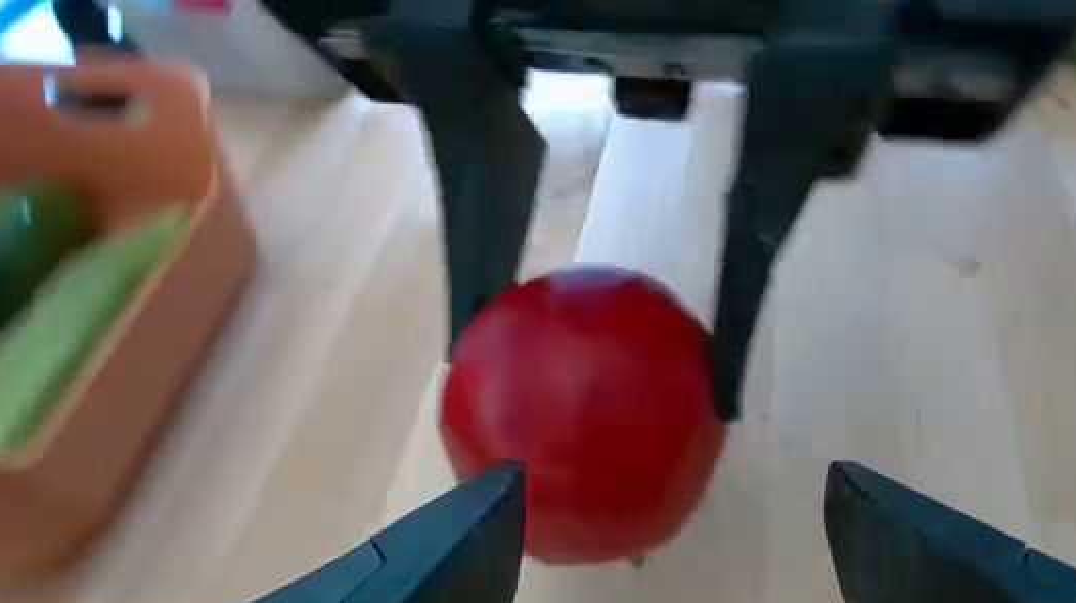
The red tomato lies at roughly 13.6 cm from the camera.
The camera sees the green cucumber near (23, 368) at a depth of 23.1 cm.
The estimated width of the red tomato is 6.0 cm.
